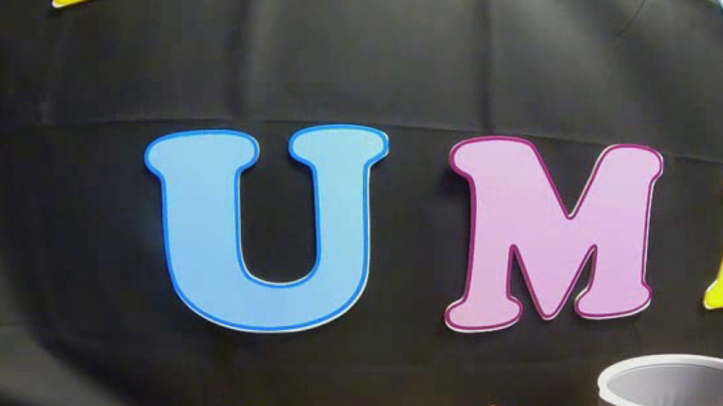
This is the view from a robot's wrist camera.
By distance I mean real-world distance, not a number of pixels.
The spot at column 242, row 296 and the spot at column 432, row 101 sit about 0.369 m from each other.
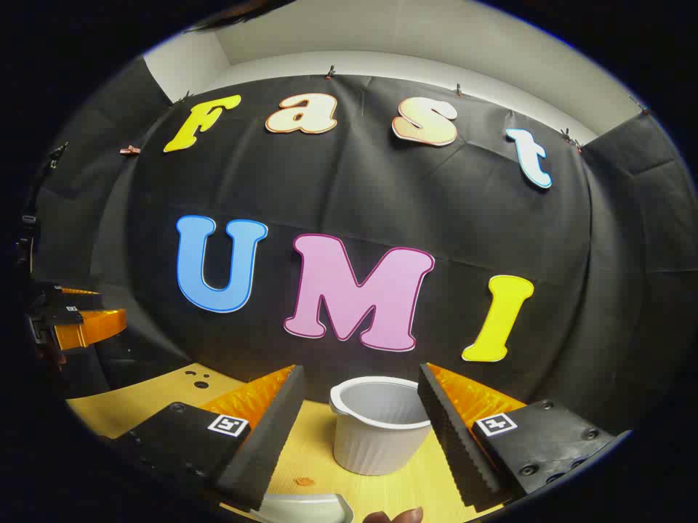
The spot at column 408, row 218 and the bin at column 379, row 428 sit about 0.508 m from each other.
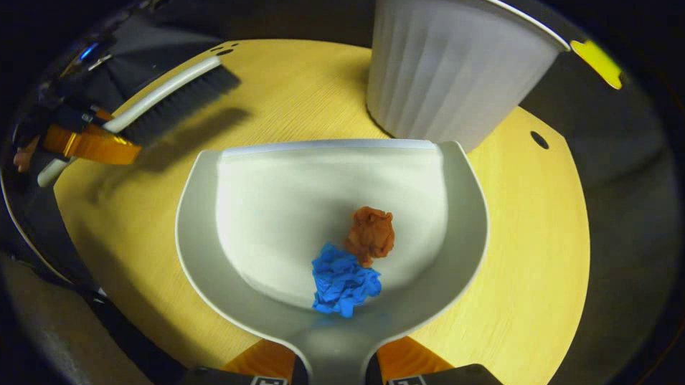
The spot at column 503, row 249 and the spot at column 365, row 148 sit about 0.198 m from each other.
